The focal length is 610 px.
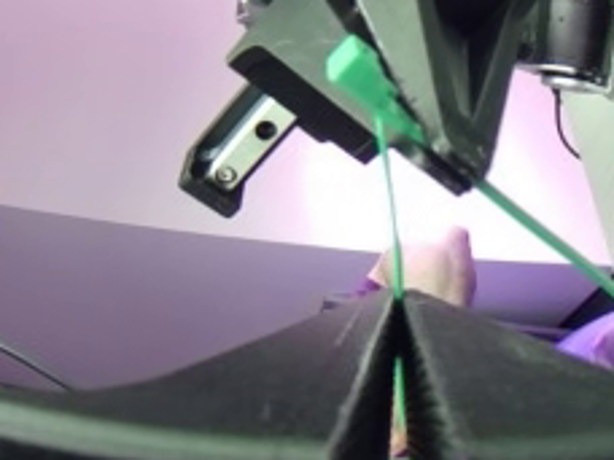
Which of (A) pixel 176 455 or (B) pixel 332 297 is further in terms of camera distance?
(B) pixel 332 297

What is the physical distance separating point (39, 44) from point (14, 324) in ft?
2.752

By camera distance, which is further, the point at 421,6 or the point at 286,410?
the point at 421,6

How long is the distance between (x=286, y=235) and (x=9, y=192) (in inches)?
26.82

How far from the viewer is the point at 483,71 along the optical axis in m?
0.121

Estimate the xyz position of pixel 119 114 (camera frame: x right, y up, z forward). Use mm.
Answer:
(-489, 283, 1512)

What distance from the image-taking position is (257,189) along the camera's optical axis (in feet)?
4.774

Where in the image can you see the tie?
(513, 216)

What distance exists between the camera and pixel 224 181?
0.188 m

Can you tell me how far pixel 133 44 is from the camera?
1637 millimetres

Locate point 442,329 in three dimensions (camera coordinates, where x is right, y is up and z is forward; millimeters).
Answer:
(23, -17, 101)

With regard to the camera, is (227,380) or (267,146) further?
(267,146)

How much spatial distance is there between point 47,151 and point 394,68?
149.0 centimetres

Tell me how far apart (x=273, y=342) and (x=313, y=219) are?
4.419 ft

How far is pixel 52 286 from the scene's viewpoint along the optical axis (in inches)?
61.78

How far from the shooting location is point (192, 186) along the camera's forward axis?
0.190 meters

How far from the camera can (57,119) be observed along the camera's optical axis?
1.474 metres

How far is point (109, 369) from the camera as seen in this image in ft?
6.384
